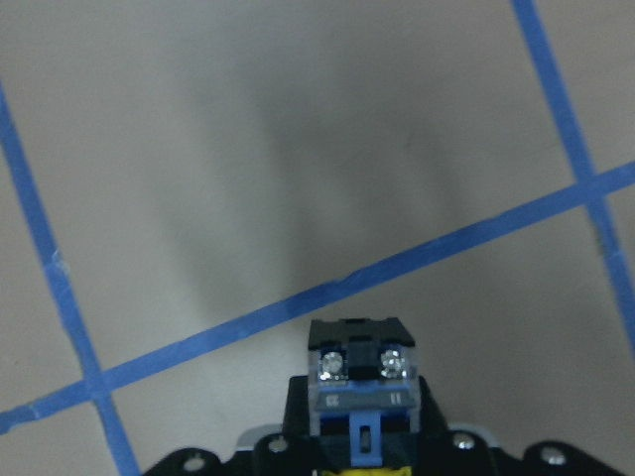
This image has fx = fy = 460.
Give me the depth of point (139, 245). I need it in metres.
Roughly 0.215 m.
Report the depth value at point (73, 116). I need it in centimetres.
Roughly 21.6 cm.
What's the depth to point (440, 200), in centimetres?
Roughly 21.0 cm.
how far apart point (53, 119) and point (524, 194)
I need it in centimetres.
Roughly 22.2 cm.
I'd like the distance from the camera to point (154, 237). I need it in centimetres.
Roughly 21.5 cm.
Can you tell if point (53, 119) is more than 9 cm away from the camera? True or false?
True.
